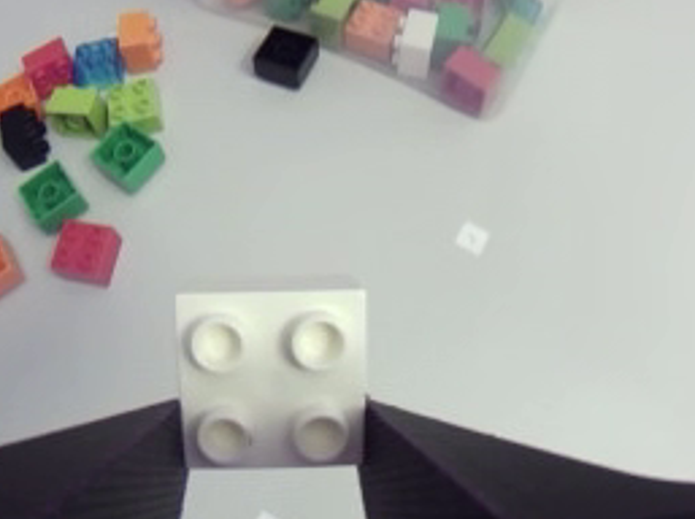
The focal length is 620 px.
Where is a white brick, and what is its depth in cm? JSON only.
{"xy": [279, 352], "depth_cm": 9.6}
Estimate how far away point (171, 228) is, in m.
0.36
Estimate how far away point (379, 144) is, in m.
0.37
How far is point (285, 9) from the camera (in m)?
0.38
